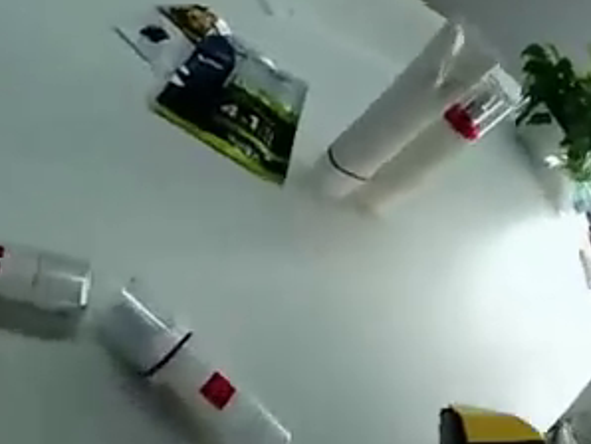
Prompt: Can you tell how far the spot at (127, 173) is from the camera? Roughly is fine.
Response: 25 centimetres

Prompt: What's the range from the camera to the dark green booklet @ (233, 92)? Roughly is fine.
Response: 35 centimetres

Prompt: How far is the dark green booklet @ (233, 92) located from the tall white tube @ (397, 110)? Roughly is fine.
Response: 15 centimetres

Prompt: Length of the straight line joining the red-capped bottle @ (451, 133) and the spot at (44, 203)? Roughly is fine.
Response: 29 centimetres

Prompt: What's the distance from my viewpoint to the spot at (157, 369)? Roughly is fine.
Response: 19 centimetres

Prompt: I'd like the distance from the camera to the red-capped bottle @ (451, 133). Roughly is fine.
Response: 31 centimetres

